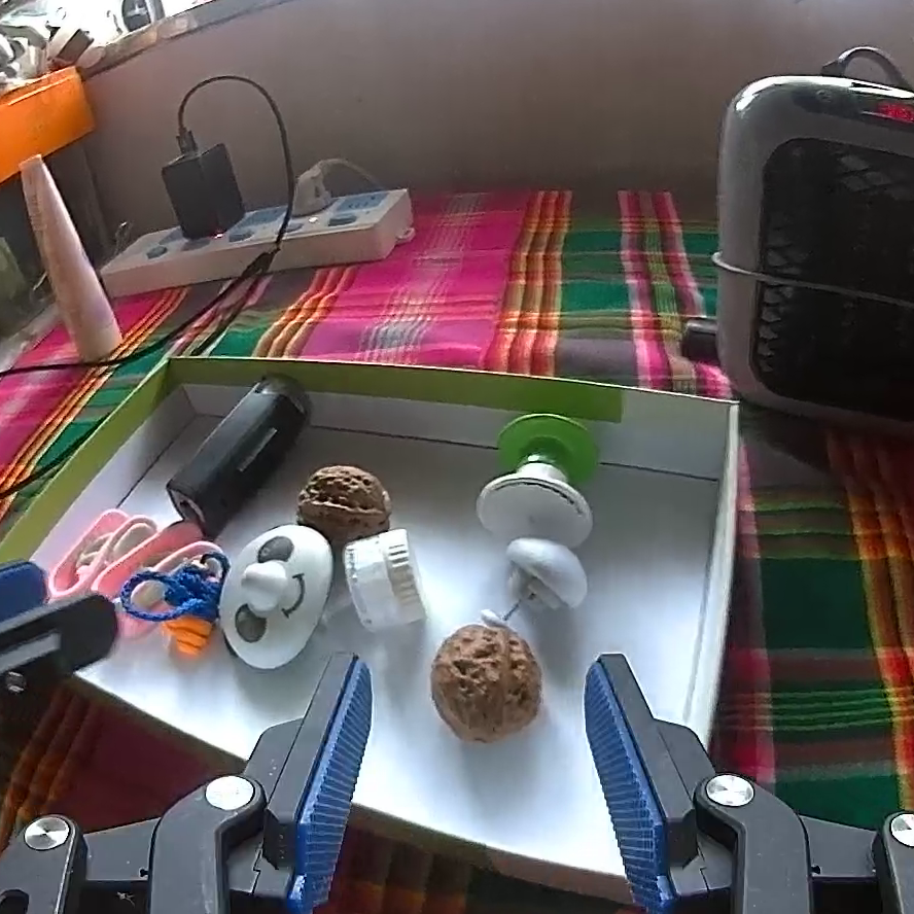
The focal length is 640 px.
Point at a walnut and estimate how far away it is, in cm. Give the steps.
Location: (485, 673)
Endpoints: (486, 624), (486, 741)
Size in pixels = 741 - 624 = 117 px
True size ≈ 2.9 cm
Depth = focal length × true size / size in pixels = 640 × 2.9 / 117 = 15.9 cm
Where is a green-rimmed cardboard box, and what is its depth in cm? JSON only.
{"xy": [519, 803], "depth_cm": 14.7}
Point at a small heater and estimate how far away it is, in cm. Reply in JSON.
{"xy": [868, 208], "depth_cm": 15.6}
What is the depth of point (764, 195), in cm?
17.2
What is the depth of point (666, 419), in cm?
19.9
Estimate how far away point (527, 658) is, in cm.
15.7
